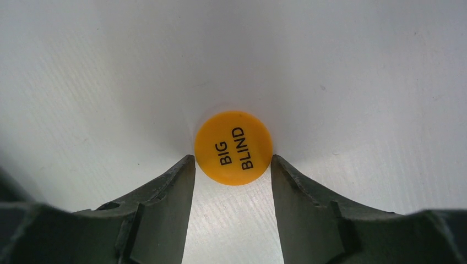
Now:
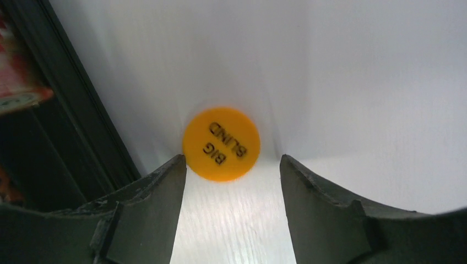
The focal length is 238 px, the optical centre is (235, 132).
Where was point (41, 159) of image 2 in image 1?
out of view
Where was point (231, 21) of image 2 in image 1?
[34, 44]
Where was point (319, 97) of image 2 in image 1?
[145, 92]
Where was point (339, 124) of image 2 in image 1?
[176, 114]
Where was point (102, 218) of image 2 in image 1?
on the gripper
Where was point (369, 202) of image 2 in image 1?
on the gripper
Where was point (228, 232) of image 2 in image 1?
hidden
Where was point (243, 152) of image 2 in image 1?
moved
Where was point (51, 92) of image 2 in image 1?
out of view
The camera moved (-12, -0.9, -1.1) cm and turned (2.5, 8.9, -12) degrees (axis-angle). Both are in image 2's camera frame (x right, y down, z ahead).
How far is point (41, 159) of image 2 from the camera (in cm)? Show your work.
Same point in image 1: out of view, so can't triangulate
Depth by eye ≈ 13.0 cm
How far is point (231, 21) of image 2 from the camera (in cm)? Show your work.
Same point in image 1: (34, 44)
Lens distortion: small
Without the rotation = (34, 44) rotated by (-2.5, -8.9, 12) degrees = (-7, -6)
Shift in x = -7 − 231 = -238 px
Pixels from centre = -7 − 235 = -242 px
Depth = (focal length × move right − pixels from centre × move ahead) / shift = (238 × (-12) − (-242) × (-1.1)) / (-238) = (-2856 − 266.2) / (-238) = -3122.2 / (-238) = 13.1 cm
